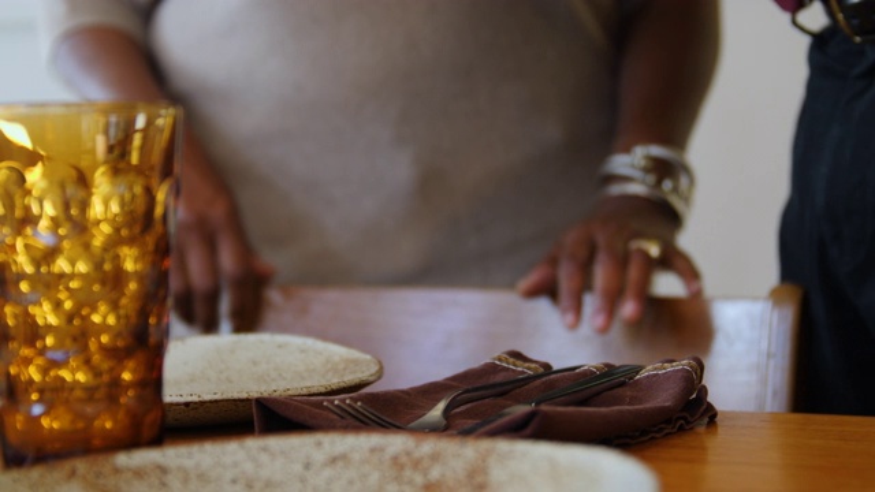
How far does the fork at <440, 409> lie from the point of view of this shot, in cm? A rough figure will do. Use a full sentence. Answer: From where the picture was taken, the fork at <440, 409> is about 86 cm away.
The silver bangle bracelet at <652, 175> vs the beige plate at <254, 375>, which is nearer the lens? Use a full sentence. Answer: Comparing how far the silver bangle bracelet at <652, 175> and the beige plate at <254, 375> are from the camera, the nearer is the beige plate.
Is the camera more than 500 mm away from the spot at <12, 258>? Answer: Yes.
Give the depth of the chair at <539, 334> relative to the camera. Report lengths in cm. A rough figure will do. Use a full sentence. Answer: The camera is separated from the chair at <539, 334> by 122 cm.
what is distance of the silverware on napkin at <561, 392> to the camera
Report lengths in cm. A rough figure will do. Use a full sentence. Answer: The silverware on napkin at <561, 392> lies at roughly 87 cm from the camera.
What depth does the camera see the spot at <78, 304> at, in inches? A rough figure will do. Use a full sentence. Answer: The estimated depth of the spot at <78, 304> from the camera is 30 in.
